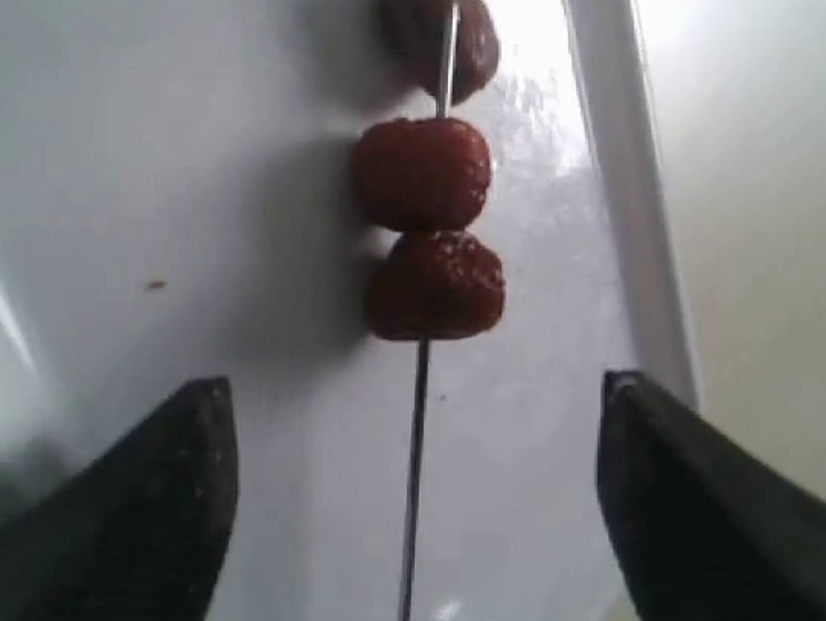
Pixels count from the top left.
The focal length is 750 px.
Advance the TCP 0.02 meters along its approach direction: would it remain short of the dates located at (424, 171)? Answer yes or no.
yes
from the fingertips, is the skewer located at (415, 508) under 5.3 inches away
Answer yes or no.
yes
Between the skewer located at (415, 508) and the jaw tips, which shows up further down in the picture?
the skewer located at (415, 508)
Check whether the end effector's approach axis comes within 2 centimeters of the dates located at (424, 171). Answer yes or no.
no
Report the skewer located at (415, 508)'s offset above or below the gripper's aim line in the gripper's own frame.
0.052 meters down
